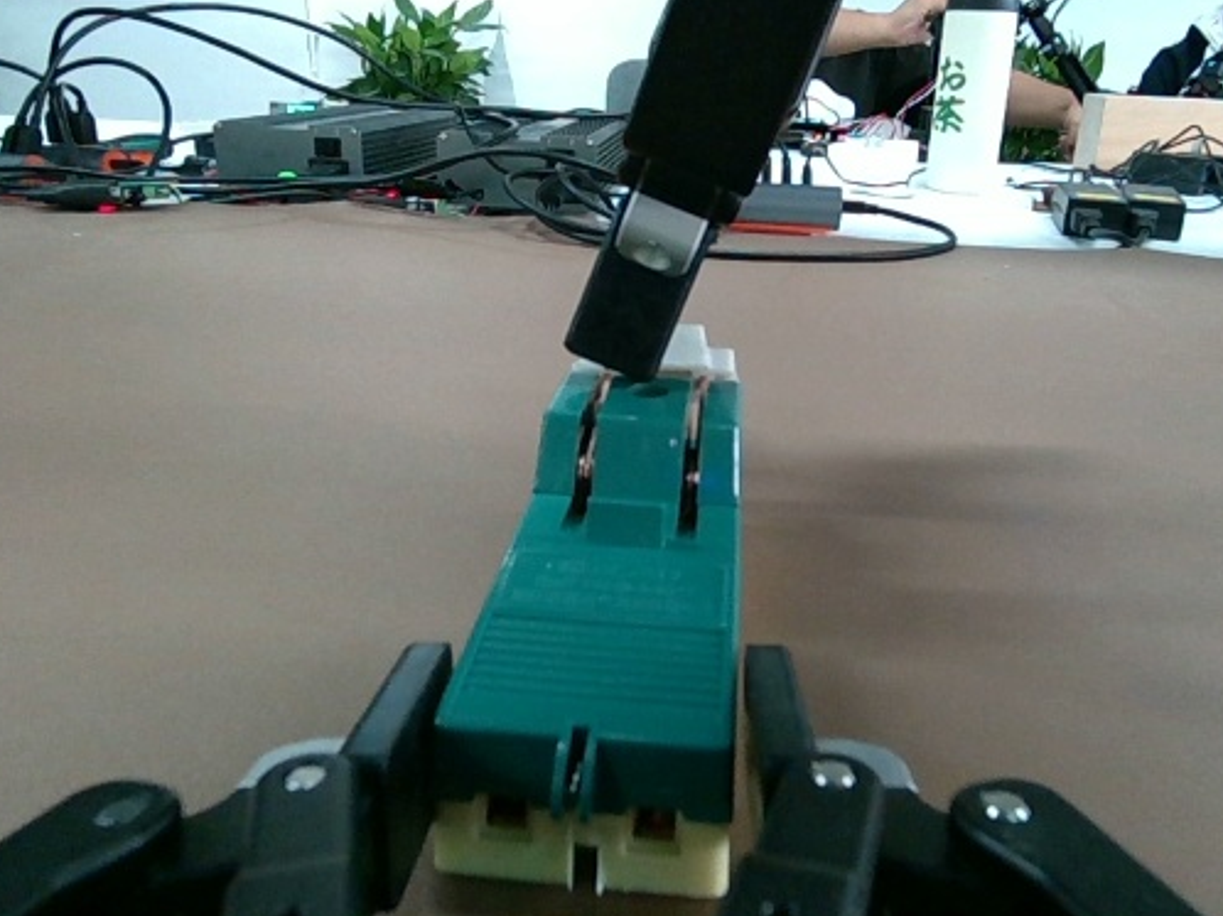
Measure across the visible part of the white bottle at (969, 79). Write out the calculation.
Physical size: about 6.8 cm
Edges: (936, 75), (1007, 84)
Apparent size = sqrt((1007 - 936)^2 + (84 - 75)^2) = 72 px
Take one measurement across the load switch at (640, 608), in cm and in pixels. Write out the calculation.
Physical size: about 4.3 cm
Edges: (484, 600), (739, 614)
Apparent size = sqrt((739 - 484)^2 + (614 - 600)^2) = 255 px
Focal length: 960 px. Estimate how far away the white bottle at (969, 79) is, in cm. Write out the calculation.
Distance = focal length * physical size / apparent size = 960 * 6.8 / 72 = 90.7 cm
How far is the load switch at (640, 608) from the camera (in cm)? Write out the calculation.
Distance = focal length * physical size / apparent size = 960 * 4.3 / 255 = 16.2 cm
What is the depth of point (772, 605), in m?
0.222
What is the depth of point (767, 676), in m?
0.144
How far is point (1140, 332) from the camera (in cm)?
45.9
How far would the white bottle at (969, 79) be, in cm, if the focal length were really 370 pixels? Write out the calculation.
Distance = focal length * physical size / apparent size = 370 * 6.8 / 72 = 34.9 cm
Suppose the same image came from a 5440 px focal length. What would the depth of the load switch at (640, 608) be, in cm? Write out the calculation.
Distance = focal length * physical size / apparent size = 5440 * 4.3 / 255 = 91.7 cm
